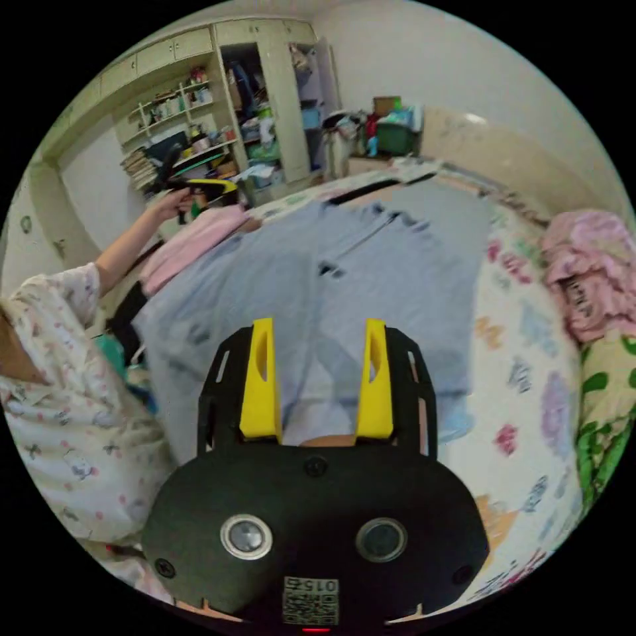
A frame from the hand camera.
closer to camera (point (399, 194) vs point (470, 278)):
point (470, 278)
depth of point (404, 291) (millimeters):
328
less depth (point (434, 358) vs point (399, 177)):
point (434, 358)
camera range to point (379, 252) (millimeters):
403
